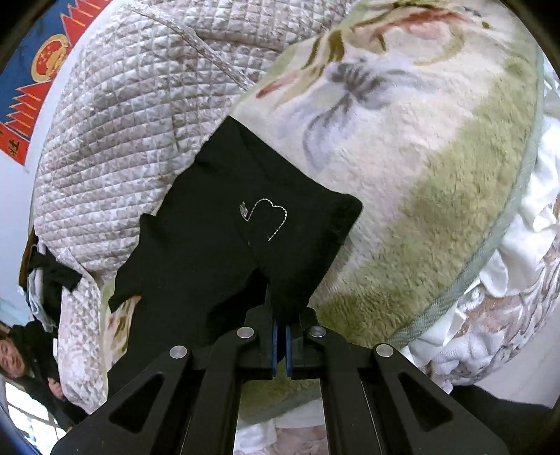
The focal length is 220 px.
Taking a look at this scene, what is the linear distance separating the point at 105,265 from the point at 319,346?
753mm

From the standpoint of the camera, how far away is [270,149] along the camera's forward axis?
231 millimetres

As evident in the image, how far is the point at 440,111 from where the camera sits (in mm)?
98

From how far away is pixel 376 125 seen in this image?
13.4 centimetres

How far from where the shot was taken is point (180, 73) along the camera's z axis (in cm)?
33.2

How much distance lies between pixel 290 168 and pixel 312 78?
17.1 centimetres

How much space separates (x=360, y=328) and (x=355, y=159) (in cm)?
11.2

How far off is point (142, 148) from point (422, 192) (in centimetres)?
54.2

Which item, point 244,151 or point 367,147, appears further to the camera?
point 244,151

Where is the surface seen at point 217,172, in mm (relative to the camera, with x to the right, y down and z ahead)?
(-85, -89, 288)

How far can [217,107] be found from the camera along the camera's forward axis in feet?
1.419

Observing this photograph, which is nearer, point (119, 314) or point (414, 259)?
point (414, 259)

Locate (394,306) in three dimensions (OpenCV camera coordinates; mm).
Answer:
(65, 40, 103)

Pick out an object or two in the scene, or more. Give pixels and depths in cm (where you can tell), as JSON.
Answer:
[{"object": "pants", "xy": [245, 252]}, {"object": "small white stitched logo", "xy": [270, 219]}, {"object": "person", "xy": [21, 361]}, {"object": "blanket", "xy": [403, 175], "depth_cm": 10.9}]

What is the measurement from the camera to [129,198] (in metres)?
0.472

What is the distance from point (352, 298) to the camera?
0.122 metres

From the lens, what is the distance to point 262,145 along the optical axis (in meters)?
0.243

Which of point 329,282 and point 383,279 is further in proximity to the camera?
point 329,282
